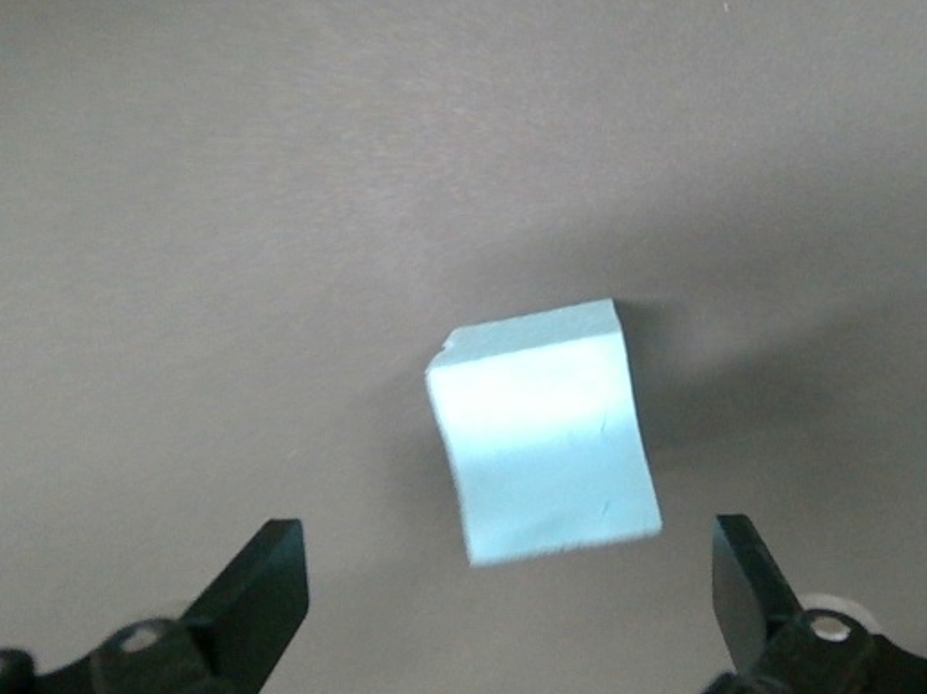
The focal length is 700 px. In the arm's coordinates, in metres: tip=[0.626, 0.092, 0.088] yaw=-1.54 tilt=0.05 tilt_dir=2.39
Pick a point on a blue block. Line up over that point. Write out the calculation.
Blue block: at (532, 399)
Spot straight below the gripper: (524, 497)
Gap right in the image ≈ 0.003 m
Gap up in the image ≈ 0.029 m
Image right, in the arm's axes = (cos(yaw), sin(yaw)) = (cos(-1.54), sin(-1.54)) = (0.031, -1.000)
Image up, in the arm's axes = (-sin(yaw), cos(yaw)) = (1.000, 0.031)
Move = gap right * image right + gap up * image up = 0.003 * (0.031, -1.000) + 0.029 * (1.000, 0.031) = (0.029, -0.002) m
Goal = tip + move = (0.626, 0.092) + (0.029, -0.002) = (0.655, 0.090) m
Length of the move = sqrt(0.029^2 + (-0.002)^2) = 0.029 m
Lined up before the move (within 0.02 m)? 0.029 >= 0.02, so no
